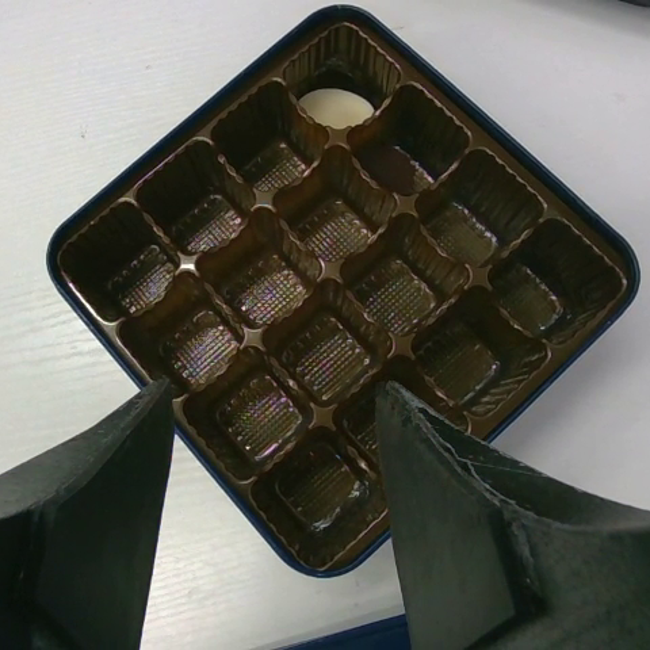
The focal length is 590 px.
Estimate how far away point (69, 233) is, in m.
0.251
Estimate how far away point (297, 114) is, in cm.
27.2
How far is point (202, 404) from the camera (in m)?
0.261
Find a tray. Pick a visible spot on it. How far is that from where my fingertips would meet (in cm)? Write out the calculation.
Where the fingertips would meet: pixel (272, 393), depth ≈ 15.0 cm
Tray: pixel (304, 263), depth ≈ 27.0 cm
Forward = object depth - fingertip depth = 27.0 - 15.0 = 12.0 cm
Right of the fingertips ≈ 1.3 cm
Down from the fingertips ≈ -4.6 cm
Total distance = √(forward² + right² + down²) = √(12.0² + 1.3² + (-4.6)²) = 12.9 cm
